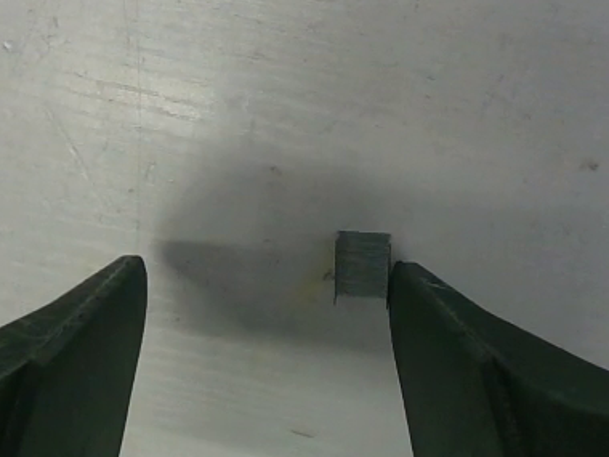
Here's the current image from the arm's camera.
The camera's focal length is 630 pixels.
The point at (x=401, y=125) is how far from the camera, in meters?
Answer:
approximately 0.138 meters
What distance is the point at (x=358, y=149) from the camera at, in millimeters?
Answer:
approximately 141 millimeters
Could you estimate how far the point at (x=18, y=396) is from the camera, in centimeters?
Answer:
approximately 7.7 centimeters
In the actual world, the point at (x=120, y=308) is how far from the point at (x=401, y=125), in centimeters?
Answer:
approximately 7.1 centimeters
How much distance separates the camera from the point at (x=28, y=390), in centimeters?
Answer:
approximately 8.0 centimeters
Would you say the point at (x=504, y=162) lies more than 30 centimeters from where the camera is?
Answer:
nope
